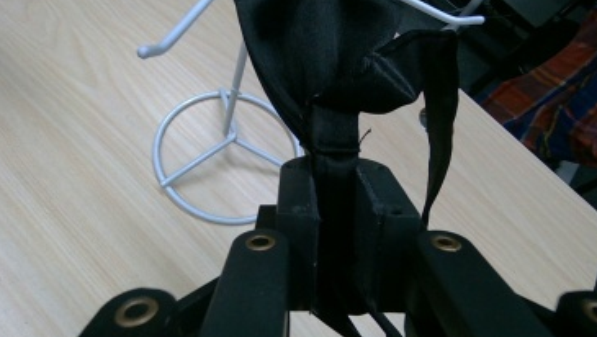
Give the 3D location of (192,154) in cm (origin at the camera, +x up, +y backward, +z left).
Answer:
(1.3, -32.2, 9.6)

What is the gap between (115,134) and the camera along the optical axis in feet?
1.013

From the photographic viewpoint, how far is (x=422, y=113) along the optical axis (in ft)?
1.406

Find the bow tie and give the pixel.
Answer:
[323, 49]

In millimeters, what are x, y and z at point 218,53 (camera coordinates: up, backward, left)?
(124, -380, 86)

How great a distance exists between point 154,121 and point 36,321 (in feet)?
0.572

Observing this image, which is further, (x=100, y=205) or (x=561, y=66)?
(x=561, y=66)

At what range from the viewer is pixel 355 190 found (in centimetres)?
9.5

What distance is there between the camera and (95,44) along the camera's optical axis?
0.342 metres

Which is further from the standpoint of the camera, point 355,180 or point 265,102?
point 265,102

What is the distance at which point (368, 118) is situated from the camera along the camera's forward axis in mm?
405

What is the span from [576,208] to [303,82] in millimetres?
491

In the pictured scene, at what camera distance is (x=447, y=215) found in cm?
37.9

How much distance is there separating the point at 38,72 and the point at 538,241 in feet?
1.763

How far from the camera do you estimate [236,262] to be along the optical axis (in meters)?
0.067

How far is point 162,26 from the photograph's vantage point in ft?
1.227

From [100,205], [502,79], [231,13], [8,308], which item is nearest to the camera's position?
[8,308]
